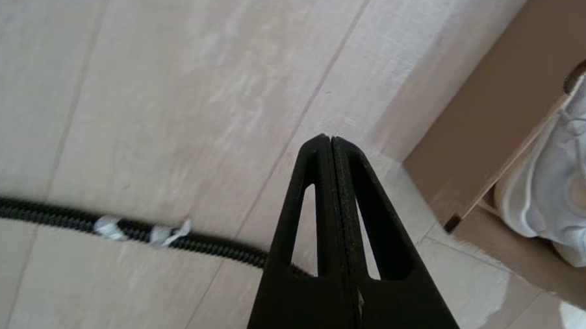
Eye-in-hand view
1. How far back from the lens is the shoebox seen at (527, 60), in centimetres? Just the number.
34.9
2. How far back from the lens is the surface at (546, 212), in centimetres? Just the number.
40.8
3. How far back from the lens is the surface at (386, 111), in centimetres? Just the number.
42.9
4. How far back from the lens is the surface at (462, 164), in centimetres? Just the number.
36.5
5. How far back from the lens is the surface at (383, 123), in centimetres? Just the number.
43.4
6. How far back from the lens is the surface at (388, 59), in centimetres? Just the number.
40.7
